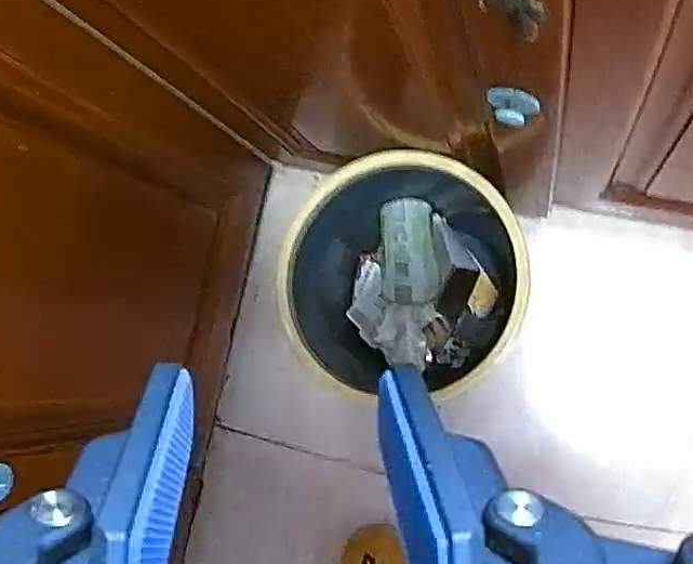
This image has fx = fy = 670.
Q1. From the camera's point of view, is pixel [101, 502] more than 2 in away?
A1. yes

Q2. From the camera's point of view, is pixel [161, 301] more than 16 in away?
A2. yes

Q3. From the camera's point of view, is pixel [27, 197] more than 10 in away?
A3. yes

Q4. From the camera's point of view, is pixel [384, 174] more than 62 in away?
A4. no

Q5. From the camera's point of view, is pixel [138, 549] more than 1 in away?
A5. yes

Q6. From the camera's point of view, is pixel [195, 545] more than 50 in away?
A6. no

